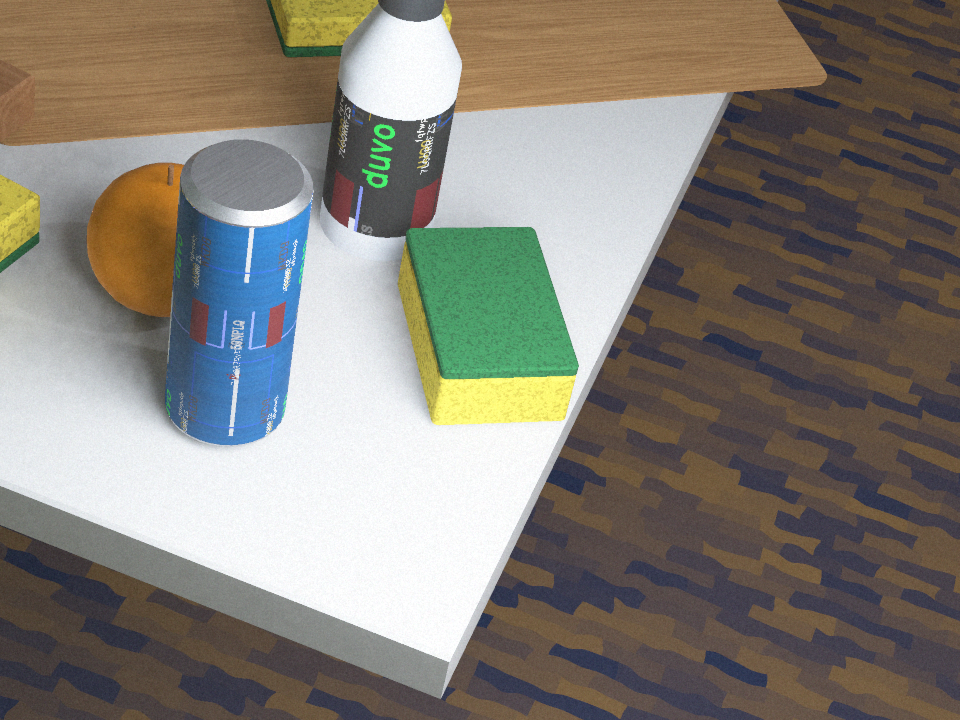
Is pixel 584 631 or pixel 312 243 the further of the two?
pixel 584 631

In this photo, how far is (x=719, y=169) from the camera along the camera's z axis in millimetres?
2206

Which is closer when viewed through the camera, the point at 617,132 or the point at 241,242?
the point at 241,242

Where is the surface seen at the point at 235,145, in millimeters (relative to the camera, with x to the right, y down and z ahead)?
(-99, -87, 829)

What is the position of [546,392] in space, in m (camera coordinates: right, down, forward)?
(0.030, 0.015, 0.917)

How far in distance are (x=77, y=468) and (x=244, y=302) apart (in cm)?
11.1

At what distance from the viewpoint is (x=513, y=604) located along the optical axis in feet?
5.661

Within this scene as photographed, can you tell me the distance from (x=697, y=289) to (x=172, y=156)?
3.590 feet

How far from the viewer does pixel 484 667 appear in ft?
5.488

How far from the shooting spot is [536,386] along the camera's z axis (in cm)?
91.3

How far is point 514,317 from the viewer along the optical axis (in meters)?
0.928

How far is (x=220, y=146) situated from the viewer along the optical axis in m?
0.827

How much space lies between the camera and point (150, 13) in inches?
43.73

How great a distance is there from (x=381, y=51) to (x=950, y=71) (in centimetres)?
161.7

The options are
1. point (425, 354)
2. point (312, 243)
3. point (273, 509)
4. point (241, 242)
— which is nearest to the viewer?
point (241, 242)

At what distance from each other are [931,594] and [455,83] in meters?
1.014

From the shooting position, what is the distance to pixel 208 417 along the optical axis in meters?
0.875
